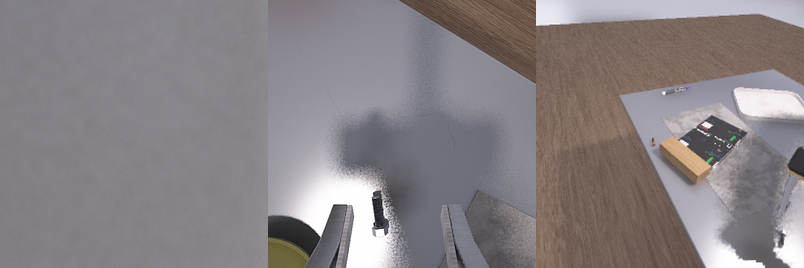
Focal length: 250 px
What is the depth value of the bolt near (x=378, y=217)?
22.2 centimeters
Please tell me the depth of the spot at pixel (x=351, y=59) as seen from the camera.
22.9 centimeters
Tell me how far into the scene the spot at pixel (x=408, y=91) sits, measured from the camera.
23.4 centimeters
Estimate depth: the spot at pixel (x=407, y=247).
23.4 centimeters
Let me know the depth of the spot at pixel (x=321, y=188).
22.7 centimeters
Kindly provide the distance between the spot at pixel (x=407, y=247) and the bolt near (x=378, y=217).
4.3 centimeters
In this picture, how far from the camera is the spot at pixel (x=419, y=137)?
23.5 centimeters
